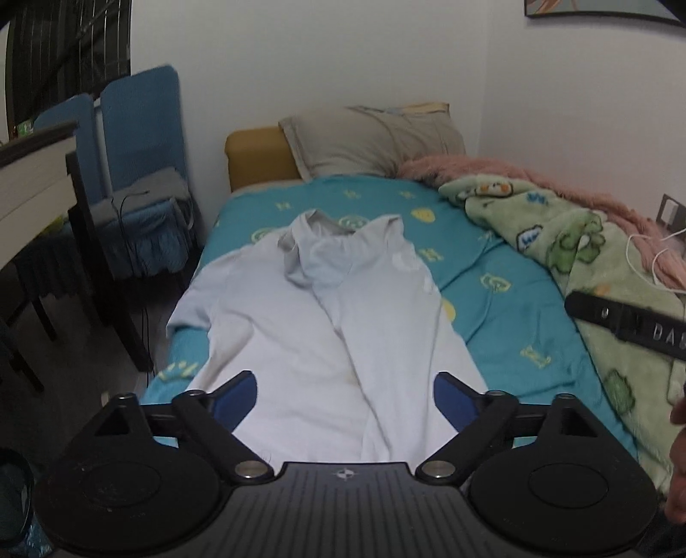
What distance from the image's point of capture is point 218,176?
4.002 ft

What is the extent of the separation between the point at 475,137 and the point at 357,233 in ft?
3.226

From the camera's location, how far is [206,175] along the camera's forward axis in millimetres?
1212

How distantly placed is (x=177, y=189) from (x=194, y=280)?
0.653 m

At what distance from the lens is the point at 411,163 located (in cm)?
101.2

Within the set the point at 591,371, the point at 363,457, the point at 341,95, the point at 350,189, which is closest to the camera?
the point at 363,457

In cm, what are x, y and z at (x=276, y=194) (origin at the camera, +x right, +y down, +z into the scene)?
(-21.4, -31.7, 90.6)

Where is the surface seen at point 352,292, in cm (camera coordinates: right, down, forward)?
(0.6, -1.2, 49.2)

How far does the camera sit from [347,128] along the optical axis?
39.42 inches

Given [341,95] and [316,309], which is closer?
[316,309]

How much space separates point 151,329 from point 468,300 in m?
1.058

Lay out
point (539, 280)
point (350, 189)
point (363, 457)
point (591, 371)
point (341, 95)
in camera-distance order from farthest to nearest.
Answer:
point (341, 95), point (350, 189), point (539, 280), point (591, 371), point (363, 457)

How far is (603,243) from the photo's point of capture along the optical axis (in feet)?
1.576

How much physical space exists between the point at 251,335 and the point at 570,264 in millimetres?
602

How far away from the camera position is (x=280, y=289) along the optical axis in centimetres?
50.1

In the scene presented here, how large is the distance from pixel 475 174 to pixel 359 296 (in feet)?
1.962

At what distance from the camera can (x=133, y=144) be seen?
39.80 inches

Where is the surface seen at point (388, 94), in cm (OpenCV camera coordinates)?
(16.1, -82.1, 108.6)

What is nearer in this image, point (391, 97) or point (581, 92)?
point (581, 92)

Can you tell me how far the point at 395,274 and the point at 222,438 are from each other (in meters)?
0.479

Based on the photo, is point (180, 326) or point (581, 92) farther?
point (581, 92)

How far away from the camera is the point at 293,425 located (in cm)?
30.9

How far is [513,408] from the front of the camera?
0.086 meters
